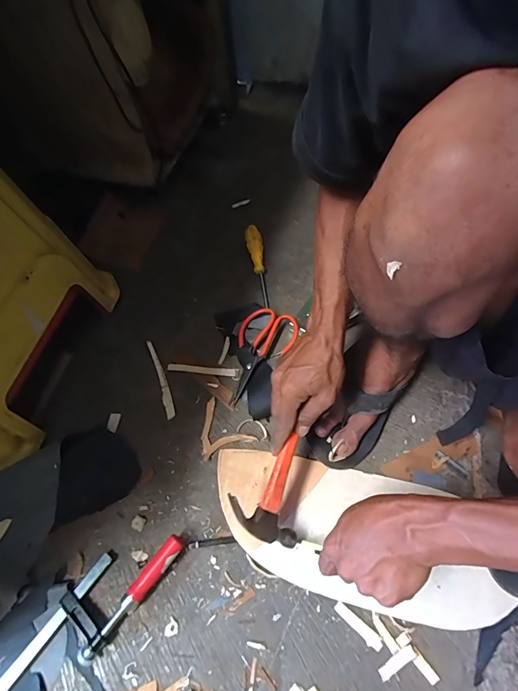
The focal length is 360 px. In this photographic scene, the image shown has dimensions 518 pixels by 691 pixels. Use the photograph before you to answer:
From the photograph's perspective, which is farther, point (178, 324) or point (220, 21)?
point (220, 21)

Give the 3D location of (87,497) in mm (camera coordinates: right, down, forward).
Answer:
(-237, 211, 503)

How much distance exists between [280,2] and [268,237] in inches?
24.64

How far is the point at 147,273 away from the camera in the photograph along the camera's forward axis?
71.1 centimetres

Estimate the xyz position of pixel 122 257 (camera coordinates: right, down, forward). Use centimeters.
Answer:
(-26.9, -17.4, 71.5)

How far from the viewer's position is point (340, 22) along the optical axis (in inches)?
8.97

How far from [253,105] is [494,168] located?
39.58 inches

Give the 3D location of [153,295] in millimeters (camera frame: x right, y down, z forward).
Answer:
(-201, -96, 691)

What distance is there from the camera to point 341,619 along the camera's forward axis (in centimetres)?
43.7

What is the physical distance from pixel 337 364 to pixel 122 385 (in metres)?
0.36

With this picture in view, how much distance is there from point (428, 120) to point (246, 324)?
0.47m

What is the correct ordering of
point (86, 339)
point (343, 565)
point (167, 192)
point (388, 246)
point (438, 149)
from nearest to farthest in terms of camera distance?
point (438, 149) < point (388, 246) < point (343, 565) < point (86, 339) < point (167, 192)

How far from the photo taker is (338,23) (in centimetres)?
23.0

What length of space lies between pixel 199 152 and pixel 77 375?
584mm

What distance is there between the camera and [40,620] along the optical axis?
0.44m

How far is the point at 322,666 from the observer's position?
1.364 feet

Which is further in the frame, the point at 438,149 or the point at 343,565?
the point at 343,565

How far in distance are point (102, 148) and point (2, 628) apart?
29.19 inches

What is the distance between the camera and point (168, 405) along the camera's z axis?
56.4 centimetres

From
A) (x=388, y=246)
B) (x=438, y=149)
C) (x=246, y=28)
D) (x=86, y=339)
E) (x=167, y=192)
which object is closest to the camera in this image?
(x=438, y=149)

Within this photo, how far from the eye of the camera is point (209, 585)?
457 millimetres

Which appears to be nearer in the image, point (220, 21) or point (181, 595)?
point (181, 595)

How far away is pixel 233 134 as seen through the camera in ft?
3.02
